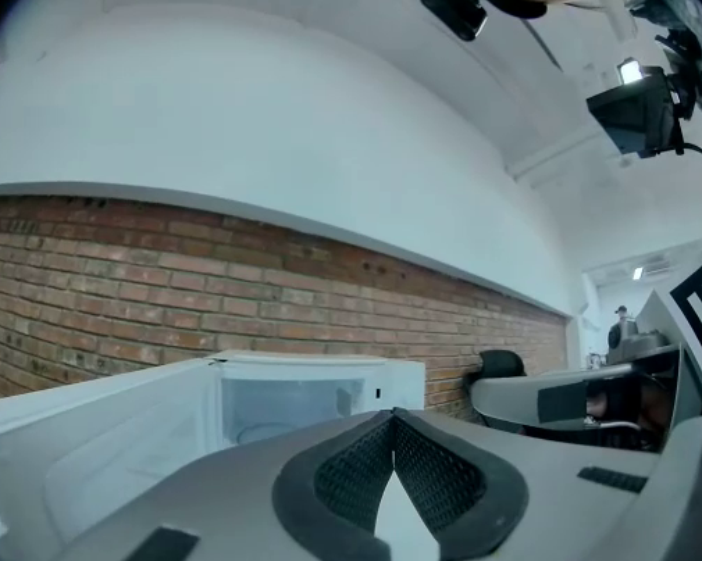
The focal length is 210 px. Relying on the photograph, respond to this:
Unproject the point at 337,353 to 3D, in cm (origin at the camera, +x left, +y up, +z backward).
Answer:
(5.6, -26.7, -74.6)

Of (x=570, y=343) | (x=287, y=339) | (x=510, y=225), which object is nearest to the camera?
(x=287, y=339)

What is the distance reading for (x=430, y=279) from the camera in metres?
1.04

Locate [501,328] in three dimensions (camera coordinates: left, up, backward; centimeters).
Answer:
(-106.3, -33.0, -122.8)

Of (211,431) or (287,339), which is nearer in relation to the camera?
(211,431)

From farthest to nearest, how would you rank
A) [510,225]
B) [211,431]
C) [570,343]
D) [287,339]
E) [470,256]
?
1. [570,343]
2. [510,225]
3. [470,256]
4. [287,339]
5. [211,431]

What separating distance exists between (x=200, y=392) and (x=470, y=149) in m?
2.10

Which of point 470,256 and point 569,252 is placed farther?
point 569,252

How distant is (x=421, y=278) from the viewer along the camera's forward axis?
1.01 m

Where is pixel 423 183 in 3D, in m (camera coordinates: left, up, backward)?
(-0.359, 0.511, -1.005)

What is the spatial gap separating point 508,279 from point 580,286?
247.1cm

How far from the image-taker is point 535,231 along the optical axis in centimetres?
171.0

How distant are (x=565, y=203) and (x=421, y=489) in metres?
4.08

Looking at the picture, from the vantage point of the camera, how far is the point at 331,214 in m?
0.73

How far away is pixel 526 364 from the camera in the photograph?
1295 mm

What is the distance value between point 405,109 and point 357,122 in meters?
0.53

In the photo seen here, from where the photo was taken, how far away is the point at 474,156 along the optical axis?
4.711ft

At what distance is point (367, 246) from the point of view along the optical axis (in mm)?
840

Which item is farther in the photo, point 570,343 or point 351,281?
point 570,343

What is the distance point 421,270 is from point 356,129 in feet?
2.51

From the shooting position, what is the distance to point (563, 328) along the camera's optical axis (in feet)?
6.47

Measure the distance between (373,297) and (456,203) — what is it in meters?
0.77

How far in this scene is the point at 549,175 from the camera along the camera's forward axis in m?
1.88
